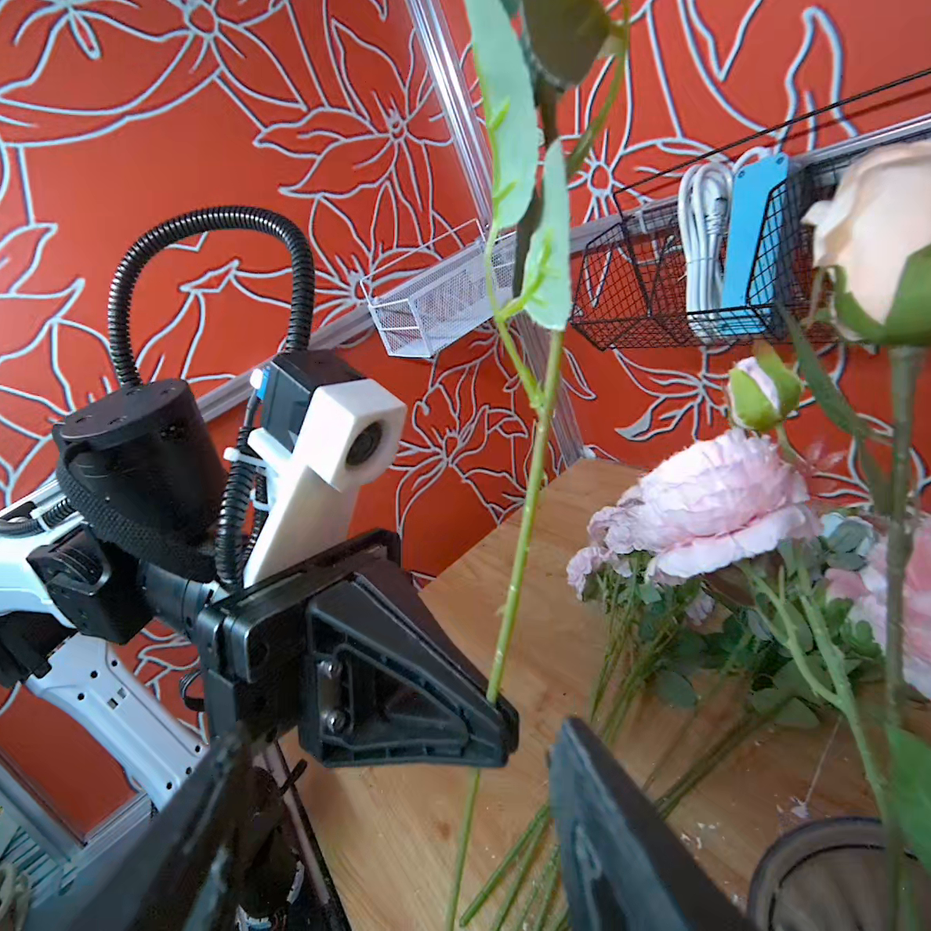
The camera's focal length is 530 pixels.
Horizontally speaking, is the green flower stem at (906, 357) right of the tool tip? Reply YES or NO.
Answer:
YES
How far does the hand have to reach forward to get level with the green flower stem at (906, 357) in m? No need to be exact. Just the number.
Answer:
0.10
In its own camera frame, must the tool tip rise or drop to point straight at the green flower stem at (906, 357)?
Answer:
up
